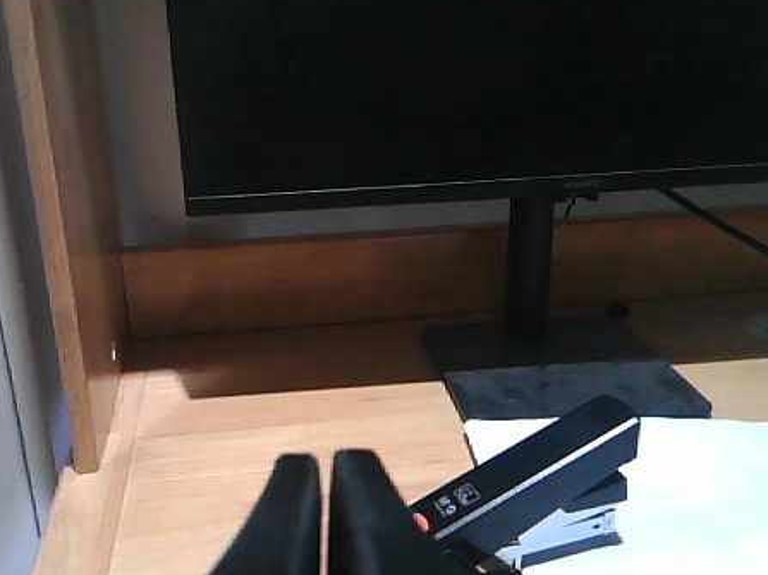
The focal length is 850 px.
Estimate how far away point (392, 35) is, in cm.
53.7
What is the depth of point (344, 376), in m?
0.680
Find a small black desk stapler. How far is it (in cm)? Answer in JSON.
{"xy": [536, 505], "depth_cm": 42.5}
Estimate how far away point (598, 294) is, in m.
0.793
